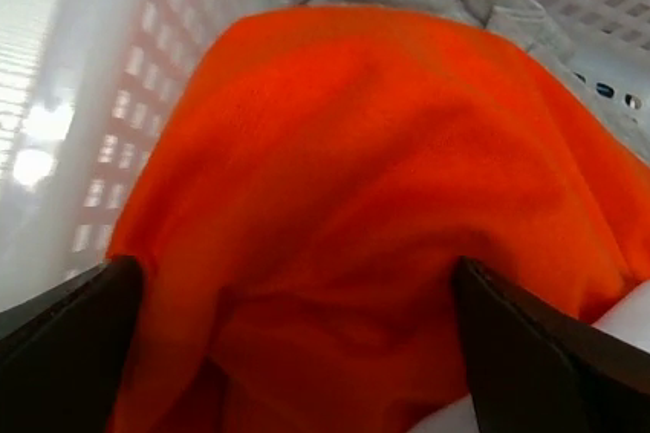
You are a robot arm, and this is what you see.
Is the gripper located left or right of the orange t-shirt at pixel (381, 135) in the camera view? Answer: left
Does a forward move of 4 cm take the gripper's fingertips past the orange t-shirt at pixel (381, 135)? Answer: yes
